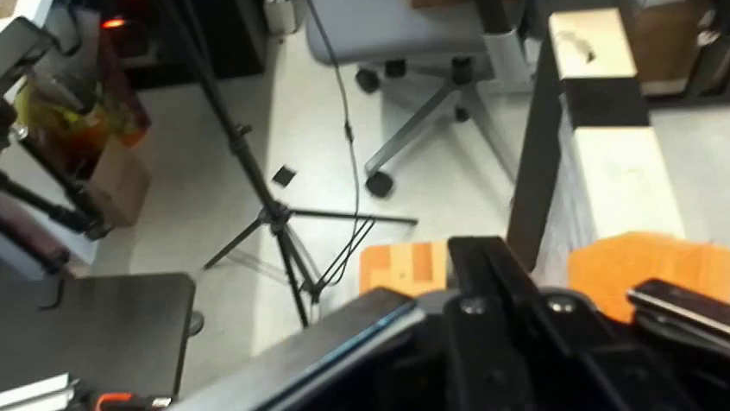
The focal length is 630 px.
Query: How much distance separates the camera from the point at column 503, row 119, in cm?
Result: ~181.1 centimetres
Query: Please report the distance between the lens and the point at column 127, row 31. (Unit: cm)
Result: ~194.3 centimetres
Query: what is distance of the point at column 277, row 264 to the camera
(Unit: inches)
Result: ~65.1 inches
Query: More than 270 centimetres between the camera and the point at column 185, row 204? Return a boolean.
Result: false
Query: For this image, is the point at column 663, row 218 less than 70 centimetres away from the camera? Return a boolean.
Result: true
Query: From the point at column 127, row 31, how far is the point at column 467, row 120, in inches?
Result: ~41.5 inches
